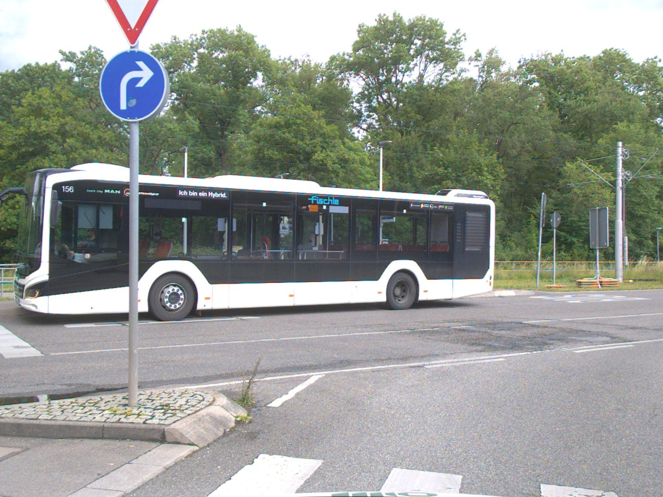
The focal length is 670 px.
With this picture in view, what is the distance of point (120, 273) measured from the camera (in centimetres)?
1333

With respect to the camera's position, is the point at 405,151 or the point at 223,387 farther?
the point at 405,151

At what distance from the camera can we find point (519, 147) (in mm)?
63832

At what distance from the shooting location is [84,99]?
60.4 meters

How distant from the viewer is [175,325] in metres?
13.2

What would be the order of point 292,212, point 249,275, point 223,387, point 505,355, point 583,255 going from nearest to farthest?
point 223,387 → point 505,355 → point 249,275 → point 292,212 → point 583,255

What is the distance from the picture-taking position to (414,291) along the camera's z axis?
17276mm

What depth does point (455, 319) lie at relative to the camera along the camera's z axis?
15.0 m

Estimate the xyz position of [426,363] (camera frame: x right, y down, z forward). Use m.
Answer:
(1.27, 1.47, 8.90)

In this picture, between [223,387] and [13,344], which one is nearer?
[223,387]

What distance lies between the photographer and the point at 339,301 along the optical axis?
16.0 m

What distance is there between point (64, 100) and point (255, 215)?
4408 centimetres

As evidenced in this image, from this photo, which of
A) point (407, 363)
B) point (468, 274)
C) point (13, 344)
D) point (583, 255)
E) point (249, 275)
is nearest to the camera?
point (407, 363)

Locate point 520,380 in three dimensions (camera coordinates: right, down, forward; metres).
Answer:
(2.23, 1.49, 7.83)

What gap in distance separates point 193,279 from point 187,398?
8.12m

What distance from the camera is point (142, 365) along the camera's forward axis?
28.5ft

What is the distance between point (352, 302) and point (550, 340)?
5788 mm

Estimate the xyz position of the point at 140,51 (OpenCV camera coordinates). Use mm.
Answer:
(-1633, -1613, 5771)

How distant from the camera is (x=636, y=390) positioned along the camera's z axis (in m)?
7.51

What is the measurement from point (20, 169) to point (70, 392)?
51.6 metres

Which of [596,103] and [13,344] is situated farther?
[596,103]

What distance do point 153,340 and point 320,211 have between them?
791 cm

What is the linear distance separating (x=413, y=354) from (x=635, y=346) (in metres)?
3.85
